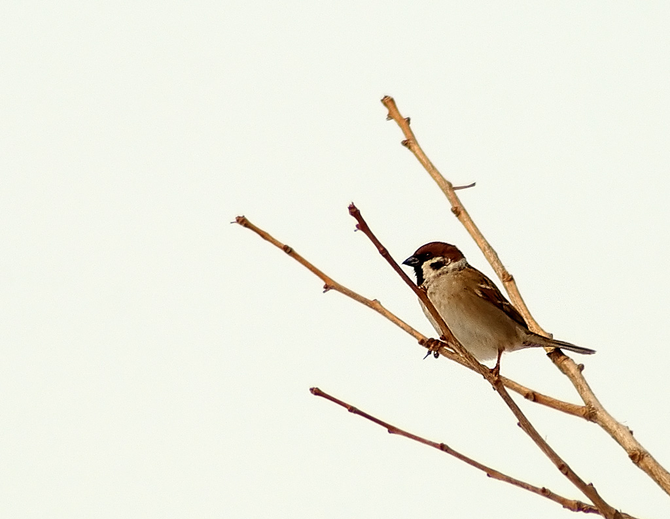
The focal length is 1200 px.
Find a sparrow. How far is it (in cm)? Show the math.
Pixel: (474, 306)
Edge pixels: (412, 255), (589, 354)
Size in the image = sqrt((589 - 412)^2 + (354 - 255)^2) = 203 px
True size ≈ 14.4 cm
Depth = focal length * true size / size in the image = 1200 * 14.4 / 203 = 85.1 cm
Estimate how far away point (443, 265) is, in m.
0.863
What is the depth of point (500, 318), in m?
0.837
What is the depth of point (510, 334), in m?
0.824
